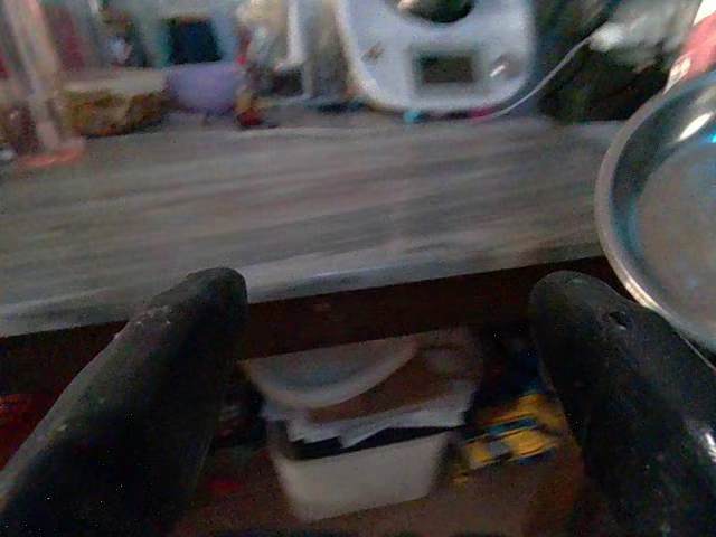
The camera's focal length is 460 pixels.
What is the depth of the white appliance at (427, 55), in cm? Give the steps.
Actual size ≈ 28.4 cm
Edges: (346, 55), (535, 55)
Size in pixels = 535 − 346 = 189 px
Depth = focal length × actual size / size in pixels = 460 × 28.4 / 189 = 69.1 cm
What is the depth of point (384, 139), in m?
0.577
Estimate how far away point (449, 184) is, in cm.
44.1
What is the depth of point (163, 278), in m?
0.299
